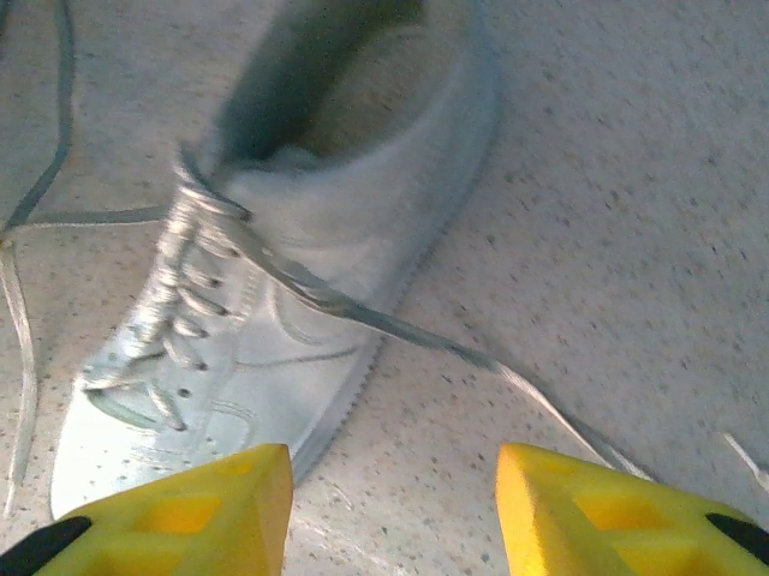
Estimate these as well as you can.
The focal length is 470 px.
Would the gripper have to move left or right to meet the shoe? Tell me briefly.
The side of the gripper that the shoe is on is the left.
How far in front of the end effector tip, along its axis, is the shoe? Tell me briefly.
Looking down the gripper's axis, the fingertips are behind the shoe by 7.0 centimetres.
